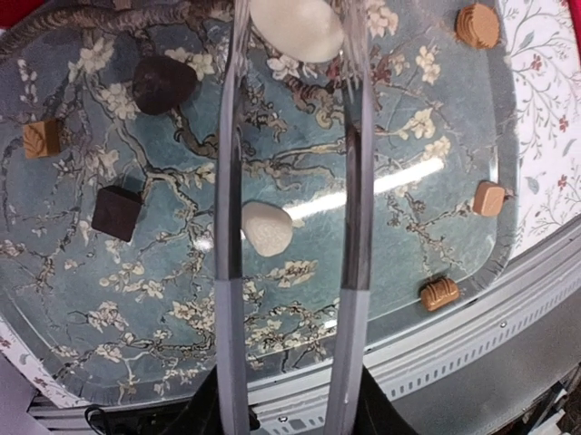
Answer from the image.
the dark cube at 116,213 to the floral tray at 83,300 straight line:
10cm
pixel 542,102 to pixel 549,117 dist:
2cm
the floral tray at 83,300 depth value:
20cm
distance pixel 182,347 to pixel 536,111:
36cm
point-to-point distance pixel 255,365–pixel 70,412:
27cm
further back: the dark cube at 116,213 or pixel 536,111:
pixel 536,111
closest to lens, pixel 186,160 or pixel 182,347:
pixel 186,160
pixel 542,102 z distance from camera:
20cm
